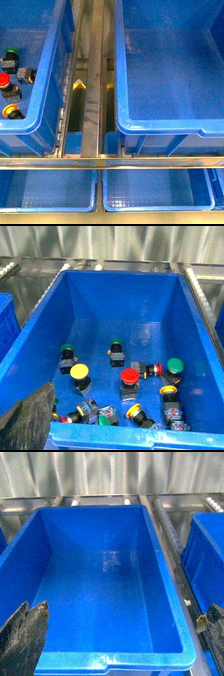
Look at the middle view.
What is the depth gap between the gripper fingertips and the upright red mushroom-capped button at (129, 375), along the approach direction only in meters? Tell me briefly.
About 0.268 metres along the axis.
